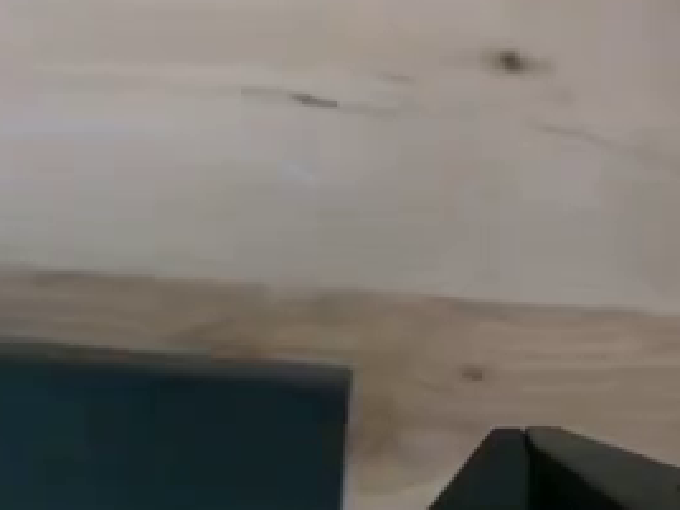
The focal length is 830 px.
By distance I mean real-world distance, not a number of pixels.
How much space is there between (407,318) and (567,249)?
0.036 metres

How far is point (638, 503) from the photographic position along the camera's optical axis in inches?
2.78

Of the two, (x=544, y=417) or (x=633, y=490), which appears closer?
(x=633, y=490)

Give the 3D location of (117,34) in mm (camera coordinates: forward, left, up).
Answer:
(170, 42, 43)

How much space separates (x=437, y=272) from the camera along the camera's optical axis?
17.2 cm

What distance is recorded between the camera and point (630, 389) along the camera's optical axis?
17.2 centimetres

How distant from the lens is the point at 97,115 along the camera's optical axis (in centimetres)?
17.4

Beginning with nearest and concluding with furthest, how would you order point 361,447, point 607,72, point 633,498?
point 633,498 → point 607,72 → point 361,447

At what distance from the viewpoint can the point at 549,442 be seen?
0.310 feet

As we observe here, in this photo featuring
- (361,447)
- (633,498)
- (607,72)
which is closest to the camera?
(633,498)

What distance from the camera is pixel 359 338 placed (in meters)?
0.176

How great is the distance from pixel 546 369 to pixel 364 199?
53 mm

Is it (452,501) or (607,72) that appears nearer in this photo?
(452,501)

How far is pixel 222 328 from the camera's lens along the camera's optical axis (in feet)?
0.588

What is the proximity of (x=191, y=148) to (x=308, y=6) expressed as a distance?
0.036 m

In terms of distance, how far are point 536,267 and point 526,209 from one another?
0.012 m

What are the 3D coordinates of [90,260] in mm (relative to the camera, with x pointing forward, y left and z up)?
(180, 51, -1)

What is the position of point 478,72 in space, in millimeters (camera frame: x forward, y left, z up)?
(164, -28, 36)

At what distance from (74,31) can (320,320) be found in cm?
7.4

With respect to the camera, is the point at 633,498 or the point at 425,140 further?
the point at 425,140

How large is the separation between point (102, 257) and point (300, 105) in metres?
0.052

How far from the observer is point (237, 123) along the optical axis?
0.171 m

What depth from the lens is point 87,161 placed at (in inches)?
6.92
